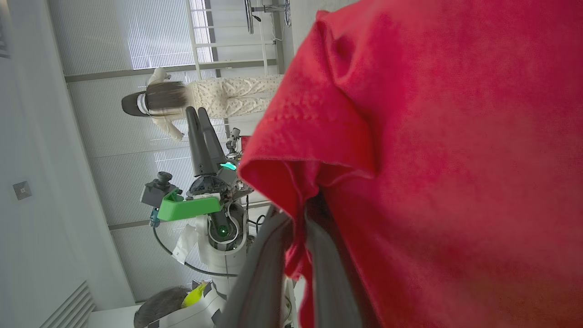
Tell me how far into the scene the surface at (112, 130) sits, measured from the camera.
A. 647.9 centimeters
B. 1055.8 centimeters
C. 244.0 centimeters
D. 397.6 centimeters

C

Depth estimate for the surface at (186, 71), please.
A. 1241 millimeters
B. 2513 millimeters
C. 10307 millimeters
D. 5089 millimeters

B

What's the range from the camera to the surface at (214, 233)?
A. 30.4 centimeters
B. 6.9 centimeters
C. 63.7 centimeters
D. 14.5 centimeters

A

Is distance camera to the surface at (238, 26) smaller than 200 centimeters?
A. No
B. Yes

A

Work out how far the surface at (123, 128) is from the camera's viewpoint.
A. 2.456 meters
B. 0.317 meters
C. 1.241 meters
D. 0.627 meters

A

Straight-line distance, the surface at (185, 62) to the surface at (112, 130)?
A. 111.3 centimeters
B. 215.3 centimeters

A

